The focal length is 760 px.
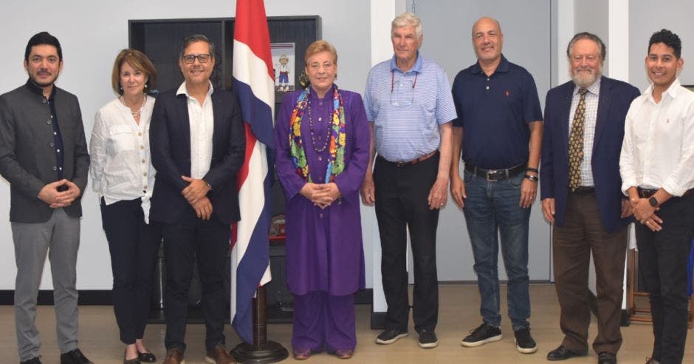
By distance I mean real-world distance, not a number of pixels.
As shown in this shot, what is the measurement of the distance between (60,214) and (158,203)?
500 millimetres

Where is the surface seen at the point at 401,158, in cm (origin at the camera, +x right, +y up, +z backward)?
(30, 13, -418)

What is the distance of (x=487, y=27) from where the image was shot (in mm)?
4121

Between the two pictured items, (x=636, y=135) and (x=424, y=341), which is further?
(x=424, y=341)

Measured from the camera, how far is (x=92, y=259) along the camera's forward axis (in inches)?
223

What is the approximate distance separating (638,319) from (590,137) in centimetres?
160

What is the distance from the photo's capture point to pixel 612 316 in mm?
3902

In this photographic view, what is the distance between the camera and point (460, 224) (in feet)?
19.5

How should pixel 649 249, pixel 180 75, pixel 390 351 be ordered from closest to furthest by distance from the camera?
pixel 649 249 → pixel 390 351 → pixel 180 75

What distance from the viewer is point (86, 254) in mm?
5672

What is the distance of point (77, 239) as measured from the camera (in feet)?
13.0

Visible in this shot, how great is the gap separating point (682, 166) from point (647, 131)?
253 mm

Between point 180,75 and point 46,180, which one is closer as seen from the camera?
point 46,180

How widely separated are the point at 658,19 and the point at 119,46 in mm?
3940

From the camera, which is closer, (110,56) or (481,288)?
(481,288)

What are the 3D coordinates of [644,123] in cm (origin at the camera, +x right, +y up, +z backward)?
(140, 28, -358)

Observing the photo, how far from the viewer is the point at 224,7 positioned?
5.61 m

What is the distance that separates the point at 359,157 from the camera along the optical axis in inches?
160

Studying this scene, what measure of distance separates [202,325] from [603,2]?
130 inches

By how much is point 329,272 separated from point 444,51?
8.16 ft

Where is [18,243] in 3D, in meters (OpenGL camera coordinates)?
(-1.66, -0.31, -3.84)

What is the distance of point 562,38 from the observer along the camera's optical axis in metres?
5.76

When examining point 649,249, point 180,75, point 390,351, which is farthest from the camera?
point 180,75
